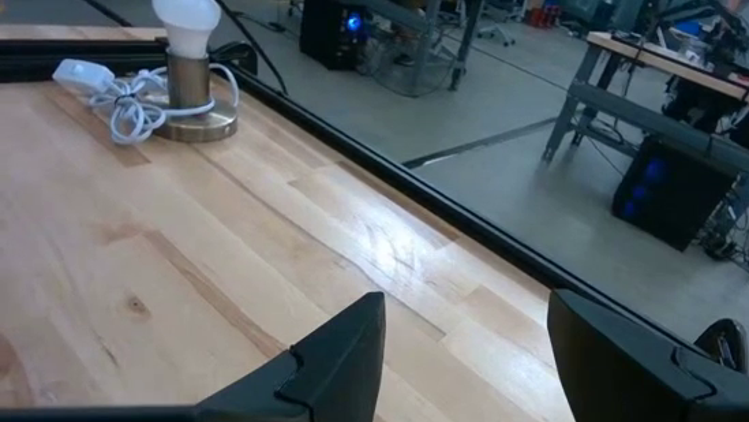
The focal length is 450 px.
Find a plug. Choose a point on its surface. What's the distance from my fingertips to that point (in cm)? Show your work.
Where the fingertips would meet: pixel (478, 316), depth ≈ 10.9 cm
Plug: pixel (83, 77), depth ≈ 44.5 cm
Ahead = object depth − fingertip depth = 44.5 − 10.9 = 33.6 cm
Right of the fingertips ≈ -36.5 cm
Down from the fingertips ≈ -18.3 cm
Distance = √(ahead² + right² + down²) = √(33.6² + (-36.5)² + (-18.3)²) = 52.9 cm
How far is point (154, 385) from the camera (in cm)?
24.8
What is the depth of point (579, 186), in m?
2.833
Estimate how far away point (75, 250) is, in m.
0.309
